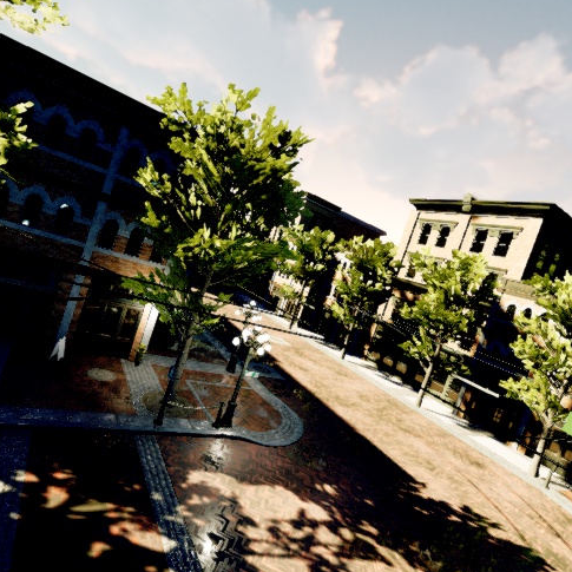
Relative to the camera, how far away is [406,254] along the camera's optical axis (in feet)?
109

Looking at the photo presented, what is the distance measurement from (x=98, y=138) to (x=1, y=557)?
482 inches

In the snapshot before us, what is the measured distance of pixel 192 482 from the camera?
9.59m

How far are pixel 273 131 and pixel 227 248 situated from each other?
427 centimetres

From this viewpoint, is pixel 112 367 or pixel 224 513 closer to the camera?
pixel 224 513

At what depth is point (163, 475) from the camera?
9473 millimetres

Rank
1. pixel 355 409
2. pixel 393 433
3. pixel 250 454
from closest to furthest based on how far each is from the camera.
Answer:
pixel 250 454
pixel 393 433
pixel 355 409

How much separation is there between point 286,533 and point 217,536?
1748 millimetres

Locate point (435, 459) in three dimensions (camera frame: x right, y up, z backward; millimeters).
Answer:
(6683, -7740, -16972)

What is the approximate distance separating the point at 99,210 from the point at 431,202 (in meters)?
26.6

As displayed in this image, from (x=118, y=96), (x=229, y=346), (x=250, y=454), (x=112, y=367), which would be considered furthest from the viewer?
(x=229, y=346)

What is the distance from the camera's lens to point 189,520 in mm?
8292

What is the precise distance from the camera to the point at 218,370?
18.2 m

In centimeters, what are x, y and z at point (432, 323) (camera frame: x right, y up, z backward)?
(923, -238, -2398)

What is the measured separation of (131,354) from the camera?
15.6 metres

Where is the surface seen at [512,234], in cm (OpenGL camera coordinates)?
(1566, 360, -2635)

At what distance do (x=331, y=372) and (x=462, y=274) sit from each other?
10.6 meters

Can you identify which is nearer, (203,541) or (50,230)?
(203,541)

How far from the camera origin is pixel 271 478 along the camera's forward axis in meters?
11.0

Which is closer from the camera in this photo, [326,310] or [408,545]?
[408,545]

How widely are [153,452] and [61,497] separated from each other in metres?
2.76

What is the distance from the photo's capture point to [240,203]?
1109cm

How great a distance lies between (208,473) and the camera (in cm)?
1018
